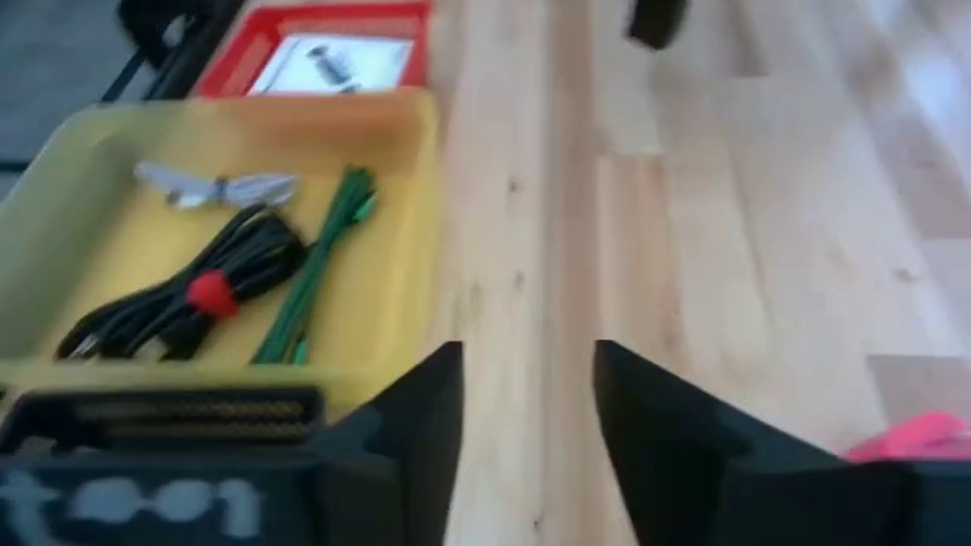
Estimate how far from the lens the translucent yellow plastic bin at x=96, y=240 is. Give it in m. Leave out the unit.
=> 0.335
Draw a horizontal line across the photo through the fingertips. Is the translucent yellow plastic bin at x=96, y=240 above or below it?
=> above
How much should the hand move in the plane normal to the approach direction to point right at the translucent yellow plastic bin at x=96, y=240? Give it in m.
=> left: 0.281 and down: 0.035
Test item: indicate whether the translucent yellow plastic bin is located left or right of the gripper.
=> left
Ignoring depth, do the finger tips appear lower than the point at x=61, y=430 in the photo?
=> no
